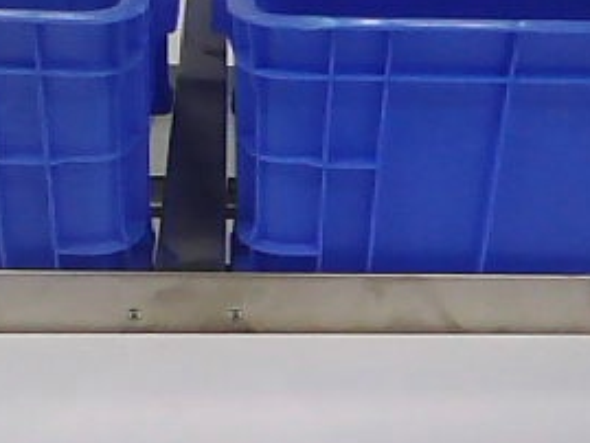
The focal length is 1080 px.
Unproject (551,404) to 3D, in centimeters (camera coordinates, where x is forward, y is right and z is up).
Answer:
(54.3, 12.9, -9.2)

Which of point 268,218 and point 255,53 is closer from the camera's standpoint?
point 255,53

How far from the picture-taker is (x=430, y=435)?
0.514 m

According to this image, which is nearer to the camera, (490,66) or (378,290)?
(490,66)

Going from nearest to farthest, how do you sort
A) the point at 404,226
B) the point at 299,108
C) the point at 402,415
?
the point at 402,415 < the point at 299,108 < the point at 404,226

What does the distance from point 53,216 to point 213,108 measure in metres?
0.250

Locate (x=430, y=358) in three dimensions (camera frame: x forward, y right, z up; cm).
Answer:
(58.5, 7.4, -7.5)

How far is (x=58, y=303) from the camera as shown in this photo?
60.0 centimetres

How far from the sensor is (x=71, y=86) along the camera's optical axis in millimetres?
551

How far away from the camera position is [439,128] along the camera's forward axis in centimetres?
57.4

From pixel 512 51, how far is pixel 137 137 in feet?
0.668

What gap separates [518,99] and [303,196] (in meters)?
0.124

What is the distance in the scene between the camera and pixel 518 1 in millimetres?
867

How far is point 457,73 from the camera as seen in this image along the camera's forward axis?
55.8 cm

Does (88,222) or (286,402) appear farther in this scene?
(88,222)

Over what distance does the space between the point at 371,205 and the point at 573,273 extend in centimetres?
12.7

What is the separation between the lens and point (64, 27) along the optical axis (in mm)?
534

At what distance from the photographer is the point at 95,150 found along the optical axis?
0.572 m

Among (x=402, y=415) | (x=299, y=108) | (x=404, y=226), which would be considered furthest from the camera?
(x=404, y=226)

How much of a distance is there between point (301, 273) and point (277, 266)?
0.58 inches

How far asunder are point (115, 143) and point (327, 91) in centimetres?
11.6

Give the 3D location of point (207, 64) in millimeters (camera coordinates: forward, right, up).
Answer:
(890, -72, 128)

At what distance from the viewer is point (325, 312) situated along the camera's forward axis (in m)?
0.612
